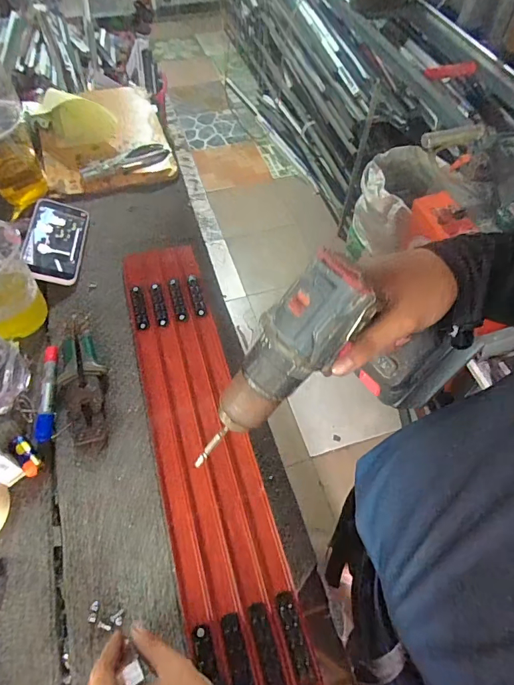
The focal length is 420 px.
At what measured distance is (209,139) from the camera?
2.57 meters

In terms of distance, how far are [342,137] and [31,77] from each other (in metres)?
1.41

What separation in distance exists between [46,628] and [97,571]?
63 mm

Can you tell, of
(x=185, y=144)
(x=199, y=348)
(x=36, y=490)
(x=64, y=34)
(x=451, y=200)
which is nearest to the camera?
(x=36, y=490)

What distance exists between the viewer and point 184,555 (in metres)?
0.45

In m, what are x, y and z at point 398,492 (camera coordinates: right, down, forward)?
(0.126, 0.134, 0.378)

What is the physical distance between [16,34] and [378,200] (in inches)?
80.09

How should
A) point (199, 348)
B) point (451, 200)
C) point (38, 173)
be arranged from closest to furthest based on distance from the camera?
point (199, 348) < point (38, 173) < point (451, 200)

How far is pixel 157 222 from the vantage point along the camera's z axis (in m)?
0.73

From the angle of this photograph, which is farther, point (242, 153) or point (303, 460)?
point (242, 153)

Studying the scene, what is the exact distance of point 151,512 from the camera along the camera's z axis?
477 millimetres

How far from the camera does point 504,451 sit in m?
0.26

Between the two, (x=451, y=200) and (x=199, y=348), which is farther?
(x=451, y=200)

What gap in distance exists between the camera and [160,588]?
0.43 metres

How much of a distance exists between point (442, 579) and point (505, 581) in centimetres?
6.2

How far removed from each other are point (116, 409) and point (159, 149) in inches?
20.99

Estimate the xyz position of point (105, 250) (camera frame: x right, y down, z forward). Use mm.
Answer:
(-248, -151, 693)

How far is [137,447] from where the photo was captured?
1.689 ft

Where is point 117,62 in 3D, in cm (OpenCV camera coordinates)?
(-67.6, -135.3, 203.8)

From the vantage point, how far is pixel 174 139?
8.205 feet

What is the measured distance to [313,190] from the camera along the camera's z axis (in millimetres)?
2446

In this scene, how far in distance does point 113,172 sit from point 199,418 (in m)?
0.50
